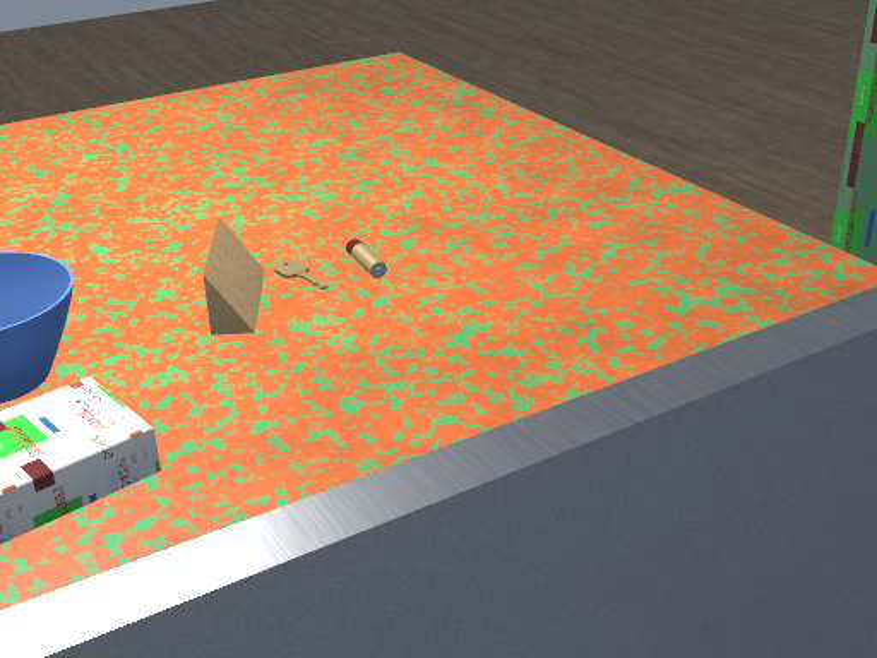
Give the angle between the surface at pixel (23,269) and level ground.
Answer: 73°
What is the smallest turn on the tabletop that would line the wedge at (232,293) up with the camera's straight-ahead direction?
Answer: 3°
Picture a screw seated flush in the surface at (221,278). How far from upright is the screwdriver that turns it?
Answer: 57°
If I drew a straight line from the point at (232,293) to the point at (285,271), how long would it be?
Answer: 3.4 inches
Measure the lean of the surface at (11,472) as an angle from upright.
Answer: 90°
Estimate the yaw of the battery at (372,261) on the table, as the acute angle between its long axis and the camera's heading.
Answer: 26°
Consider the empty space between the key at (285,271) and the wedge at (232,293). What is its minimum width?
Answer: 0.3 inches
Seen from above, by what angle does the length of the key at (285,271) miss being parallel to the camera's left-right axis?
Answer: 48°
